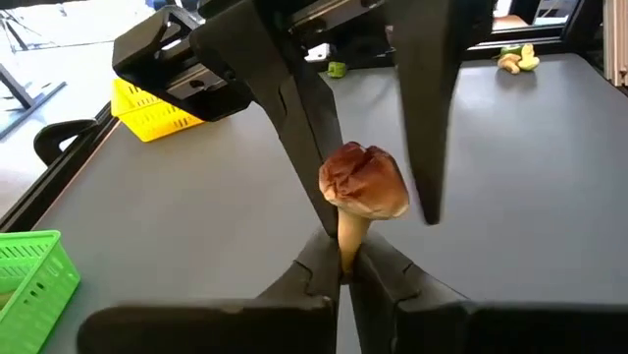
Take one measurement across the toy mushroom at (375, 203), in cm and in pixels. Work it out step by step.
Real size ~ 2.0 cm
Edges: (337, 214), (408, 194)
Size in pixels = sqrt((408 - 337)**2 + (214 - 194)**2) = 74 px
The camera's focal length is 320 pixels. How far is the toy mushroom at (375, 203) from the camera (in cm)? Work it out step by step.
Distance = focal length * real size / size in pixels = 320 * 2.0 / 74 = 8.6 cm
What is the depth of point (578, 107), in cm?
40.2
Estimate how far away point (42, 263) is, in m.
0.24
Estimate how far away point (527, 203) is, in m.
0.30
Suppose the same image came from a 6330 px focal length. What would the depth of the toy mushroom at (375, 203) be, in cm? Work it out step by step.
Distance = focal length * real size / size in pixels = 6330 * 2.0 / 74 = 171.1 cm
